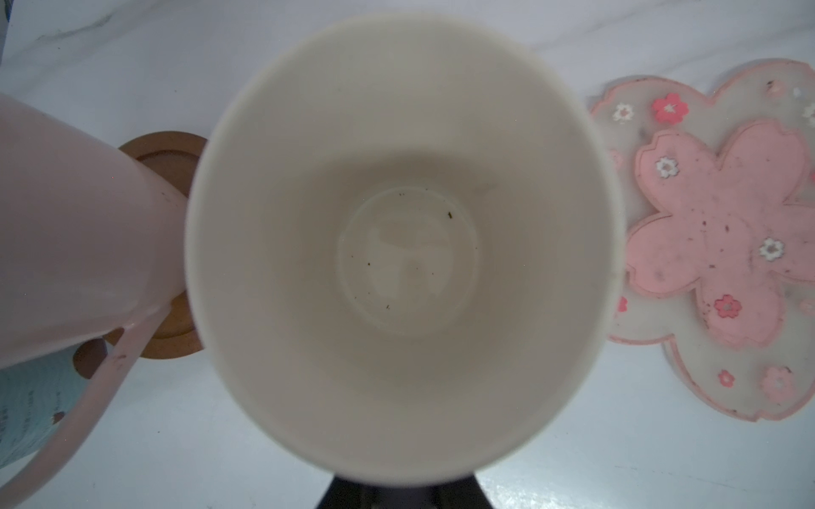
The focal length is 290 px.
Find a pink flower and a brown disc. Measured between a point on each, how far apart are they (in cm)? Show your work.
Pink flower: at (669, 108), depth ≈ 13.8 cm
Brown disc: at (168, 151), depth ≈ 14.8 cm
Offset across the image ≈ 25.2 cm
Depth offset = 14.8 - 13.8 = 1.0 cm
Straight-line distance = √(offset across the image² + depth offset²) = √(25.2² + 1.0²) = 25.2 cm
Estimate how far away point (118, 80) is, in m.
0.166
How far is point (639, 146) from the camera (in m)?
0.138
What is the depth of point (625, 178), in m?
0.138
